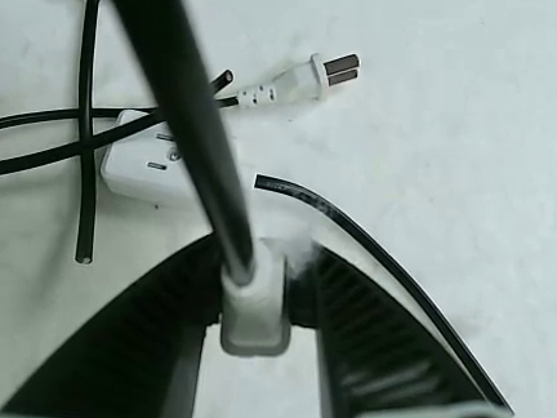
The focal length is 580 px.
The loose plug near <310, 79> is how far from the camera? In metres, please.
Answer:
It's about 0.236 metres away.
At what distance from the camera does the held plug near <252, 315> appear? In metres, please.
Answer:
It's roughly 0.119 metres from the lens.
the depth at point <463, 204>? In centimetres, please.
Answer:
About 23.6 centimetres from the camera.
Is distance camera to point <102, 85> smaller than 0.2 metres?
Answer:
no
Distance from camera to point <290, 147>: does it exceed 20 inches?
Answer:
no
